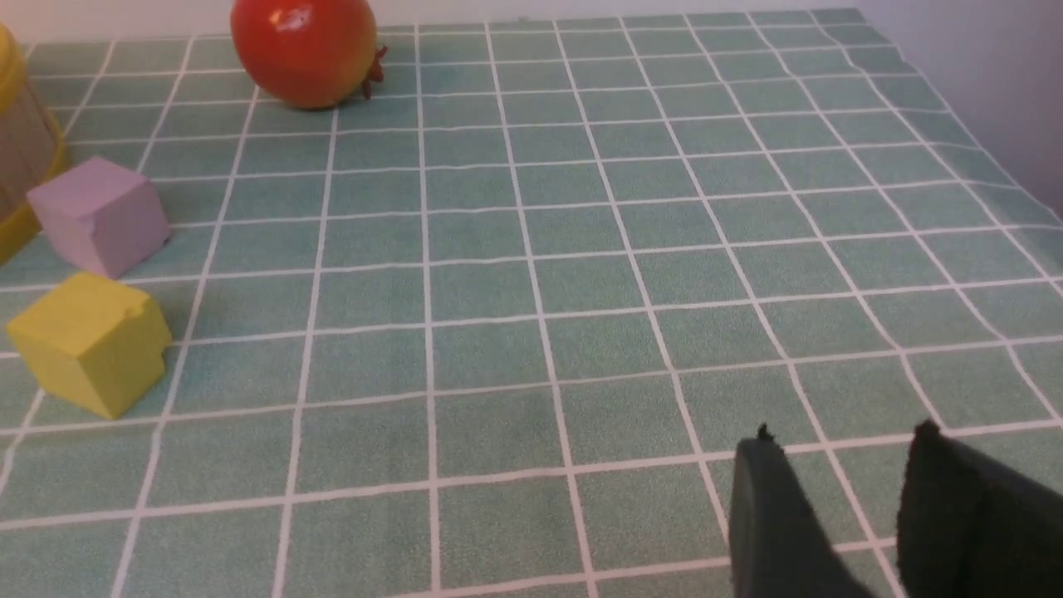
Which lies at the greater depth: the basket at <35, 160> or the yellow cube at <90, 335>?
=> The basket is more distant.
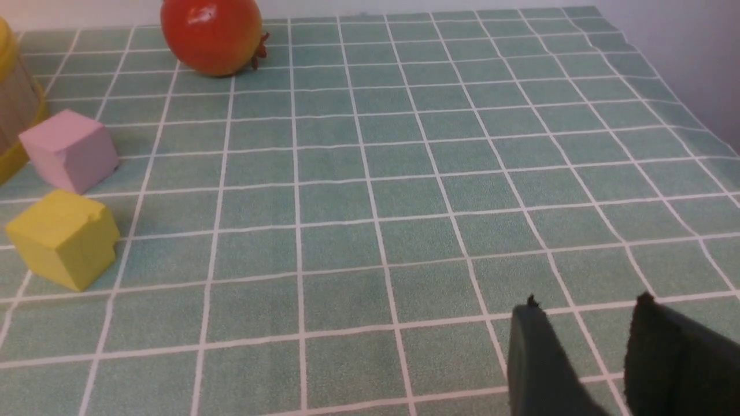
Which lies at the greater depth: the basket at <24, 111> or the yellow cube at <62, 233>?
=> The basket is more distant.
